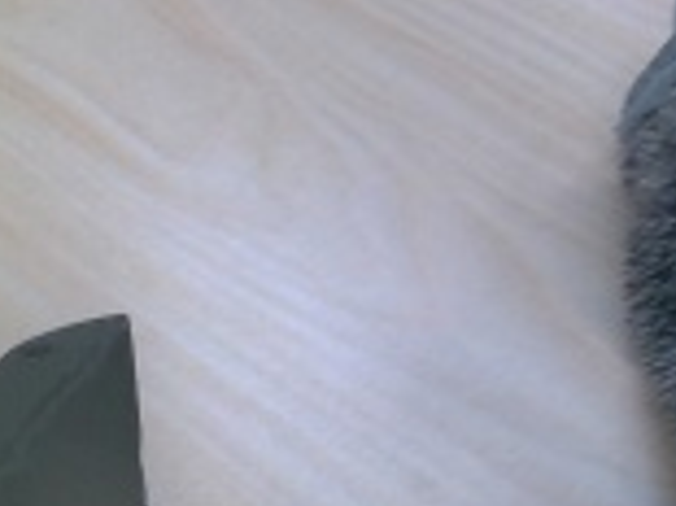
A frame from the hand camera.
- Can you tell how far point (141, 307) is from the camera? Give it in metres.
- 0.194 metres
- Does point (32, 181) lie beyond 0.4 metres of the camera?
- no
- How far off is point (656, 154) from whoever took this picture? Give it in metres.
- 0.158 metres
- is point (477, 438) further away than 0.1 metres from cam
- yes
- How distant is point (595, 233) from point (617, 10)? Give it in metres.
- 0.064 metres
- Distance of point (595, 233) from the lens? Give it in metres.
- 0.186 metres
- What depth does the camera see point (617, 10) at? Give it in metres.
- 0.219 metres
